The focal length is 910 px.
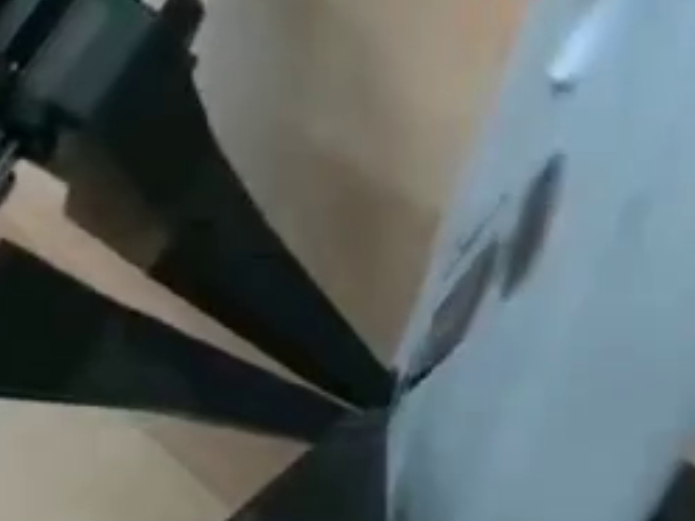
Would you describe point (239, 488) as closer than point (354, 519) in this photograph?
No

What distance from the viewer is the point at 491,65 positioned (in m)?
0.16

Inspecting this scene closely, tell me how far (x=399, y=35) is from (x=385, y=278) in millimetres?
47

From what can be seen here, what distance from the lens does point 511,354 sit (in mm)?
86

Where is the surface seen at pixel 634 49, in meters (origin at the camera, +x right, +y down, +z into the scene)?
(0.025, -0.018, 0.078)

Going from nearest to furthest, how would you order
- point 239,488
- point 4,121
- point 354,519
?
point 354,519 → point 4,121 → point 239,488

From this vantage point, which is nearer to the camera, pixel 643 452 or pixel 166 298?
pixel 643 452

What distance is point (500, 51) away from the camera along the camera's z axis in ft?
0.53

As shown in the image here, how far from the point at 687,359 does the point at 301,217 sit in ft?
0.39

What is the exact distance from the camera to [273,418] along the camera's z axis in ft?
0.49

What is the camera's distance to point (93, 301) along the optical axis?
137 millimetres

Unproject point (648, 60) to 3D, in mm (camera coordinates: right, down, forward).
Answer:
(25, -17, 76)

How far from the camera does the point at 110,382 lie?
0.14 m

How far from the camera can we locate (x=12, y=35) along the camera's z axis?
13.2 centimetres

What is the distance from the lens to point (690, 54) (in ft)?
0.23

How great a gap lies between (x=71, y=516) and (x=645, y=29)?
7.34 inches

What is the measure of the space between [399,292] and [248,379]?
0.04 m

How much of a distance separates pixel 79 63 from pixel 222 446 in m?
0.09

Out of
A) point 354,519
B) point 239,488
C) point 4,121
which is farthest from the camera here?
point 239,488

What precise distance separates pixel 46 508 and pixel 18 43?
13.2 centimetres

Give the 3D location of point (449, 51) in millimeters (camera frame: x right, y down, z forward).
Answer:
(19, -38, 169)

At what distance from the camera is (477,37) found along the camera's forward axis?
0.544ft

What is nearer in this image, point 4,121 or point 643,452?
point 643,452
